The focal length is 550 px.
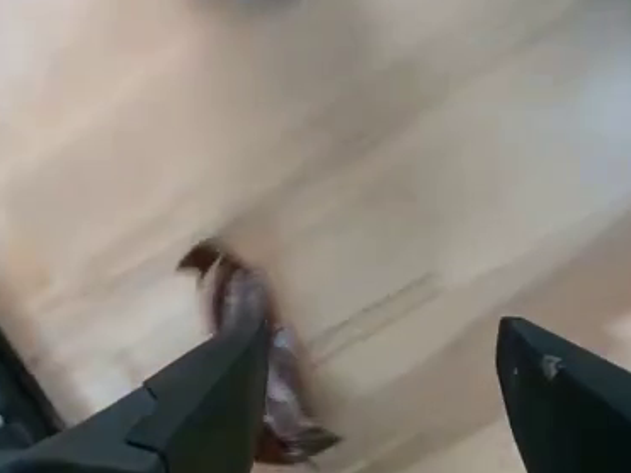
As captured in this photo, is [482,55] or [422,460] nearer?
[482,55]

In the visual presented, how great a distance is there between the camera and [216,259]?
0.224m

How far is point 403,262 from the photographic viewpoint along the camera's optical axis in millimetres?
216

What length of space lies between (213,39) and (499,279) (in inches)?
5.69

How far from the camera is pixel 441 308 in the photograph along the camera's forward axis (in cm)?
21.7

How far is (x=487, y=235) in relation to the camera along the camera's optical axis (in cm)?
21.1

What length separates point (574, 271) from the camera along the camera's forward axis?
209 millimetres

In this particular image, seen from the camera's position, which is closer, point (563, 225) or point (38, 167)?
point (563, 225)

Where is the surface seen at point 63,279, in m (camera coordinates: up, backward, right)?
(-0.018, -0.235, -0.106)

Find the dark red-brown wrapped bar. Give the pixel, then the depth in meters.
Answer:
[284,393], 0.206 meters

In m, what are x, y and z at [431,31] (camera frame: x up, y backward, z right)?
(0.076, -0.205, 0.043)

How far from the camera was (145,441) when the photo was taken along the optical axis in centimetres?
6.1

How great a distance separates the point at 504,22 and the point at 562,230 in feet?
0.265

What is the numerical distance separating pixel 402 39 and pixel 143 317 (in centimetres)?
15.2

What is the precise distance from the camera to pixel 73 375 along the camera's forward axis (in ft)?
0.787

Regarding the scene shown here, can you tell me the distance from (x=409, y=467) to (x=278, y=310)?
3.37 inches

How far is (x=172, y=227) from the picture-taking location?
22.6cm
